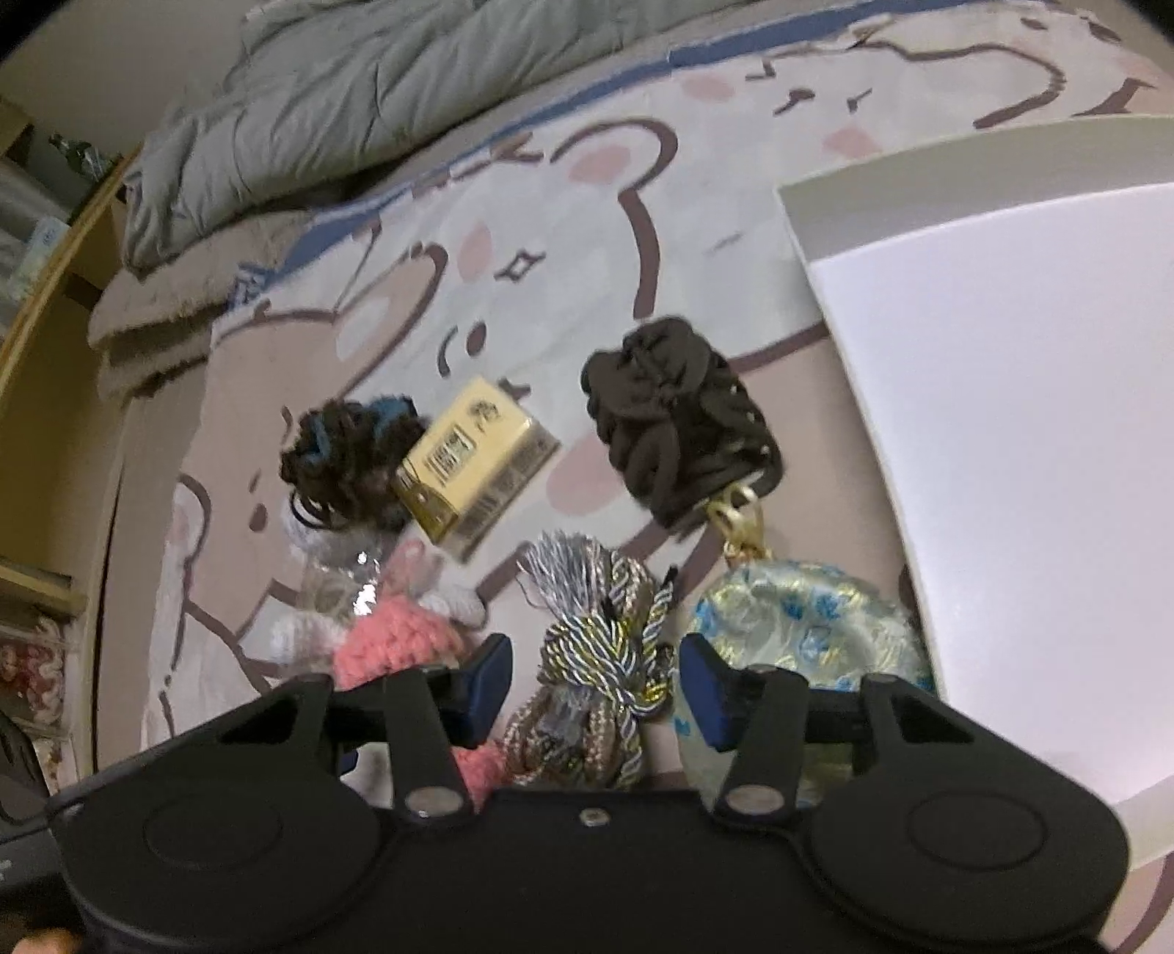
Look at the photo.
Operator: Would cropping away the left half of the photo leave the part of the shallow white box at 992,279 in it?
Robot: Yes
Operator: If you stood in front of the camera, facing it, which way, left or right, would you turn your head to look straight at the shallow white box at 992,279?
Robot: Left
